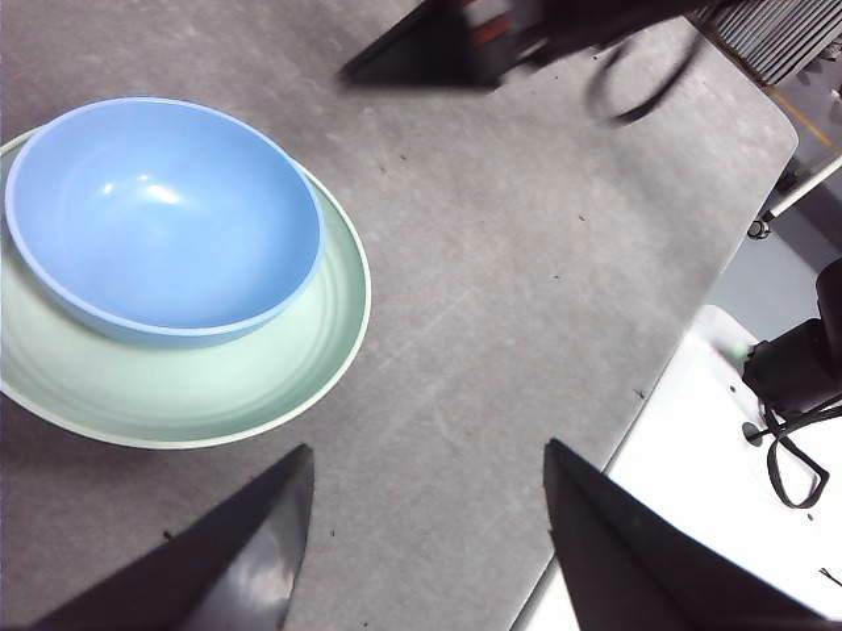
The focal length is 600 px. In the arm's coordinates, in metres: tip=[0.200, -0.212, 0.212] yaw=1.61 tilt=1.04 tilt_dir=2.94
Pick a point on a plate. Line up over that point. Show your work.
Plate: pixel (103, 388)
Where the gripper would land: (276, 621)
Offset right in the image ≈ -0.095 m
Offset up in the image ≈ 0.088 m
Image right, in the arm's axes = (cos(yaw), sin(yaw)) = (cos(1.61), sin(1.61)) = (-0.039, 0.999)
Image up, in the arm's axes = (-sin(yaw), cos(yaw)) = (-0.999, -0.039)
Move = offset right × image right + offset up × image up = -0.095 × (-0.039, 0.999) + 0.088 × (-0.999, -0.039) = (-0.084, -0.098) m
New position = tip + move = (0.200, -0.212) + (-0.084, -0.098) = (0.116, -0.310) m
Distance to move = √((-0.084)² + (-0.098)²) = 0.129 m
Lined up before the move (within 0.02 m)? 0.129 ≥ 0.02, so no
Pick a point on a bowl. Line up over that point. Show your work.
Bowl: pixel (165, 222)
Where the gripper would land: (276, 621)
Offset right in the image ≈ -0.090 m
Offset up in the image ≈ 0.175 m
Image right, in the arm's axes = (cos(yaw), sin(yaw)) = (cos(1.61), sin(1.61)) = (-0.039, 0.999)
Image up, in the arm's axes = (-sin(yaw), cos(yaw)) = (-0.999, -0.039)
Move = offset right × image right + offset up × image up = -0.090 × (-0.039, 0.999) + 0.175 × (-0.999, -0.039) = (-0.171, -0.097) m
New position = tip + move = (0.200, -0.212) + (-0.171, -0.097) = (0.029, -0.309) m
Distance to move = √((-0.171)² + (-0.097)²) = 0.197 m
Lined up before the move (within 0.02 m)? 0.197 ≥ 0.02, so no
